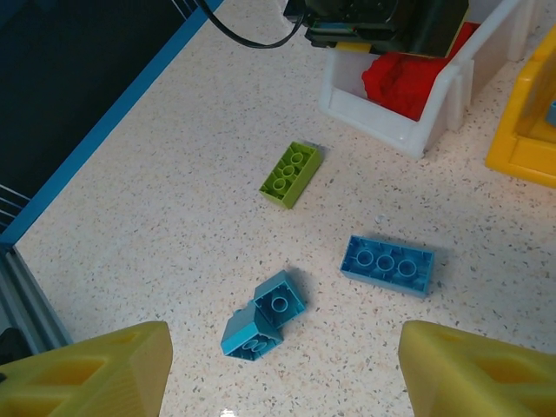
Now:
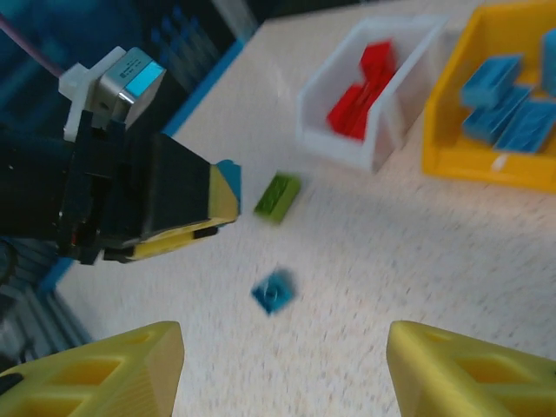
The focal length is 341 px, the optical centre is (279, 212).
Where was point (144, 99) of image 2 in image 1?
moved
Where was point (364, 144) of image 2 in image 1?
[419, 122]
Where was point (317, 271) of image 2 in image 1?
[338, 277]
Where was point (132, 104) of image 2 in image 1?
moved
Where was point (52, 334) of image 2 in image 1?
[11, 305]
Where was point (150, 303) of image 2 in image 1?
[128, 286]
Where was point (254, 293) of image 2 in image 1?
[259, 300]
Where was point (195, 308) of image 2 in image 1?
[181, 301]
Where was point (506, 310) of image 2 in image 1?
out of view
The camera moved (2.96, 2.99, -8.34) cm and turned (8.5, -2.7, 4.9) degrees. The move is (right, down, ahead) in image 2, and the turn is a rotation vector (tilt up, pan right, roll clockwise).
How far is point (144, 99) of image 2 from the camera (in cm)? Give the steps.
In image 1: it moved, so can't triangulate
Depth ≈ 21.9 cm
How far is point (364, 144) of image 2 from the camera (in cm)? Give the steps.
In image 1: (419, 122)
Lens distortion: small
With the camera's turn undone = (419, 122) rotated by (-8.5, 2.7, -4.9) degrees = (428, 161)
Parallax in x = 428 − 364 = 64 px
Pixels from centre = 428 − 279 = 149 px
Depth = (focal length × move right − pixels from centre × move ahead) ÷ parallax = (341 × 2.96 − 149 × (-8.34)) ÷ 64 = (1009.36 − (-1242.66)) ÷ 64 = 2252.02 ÷ 64 = 35.2 cm
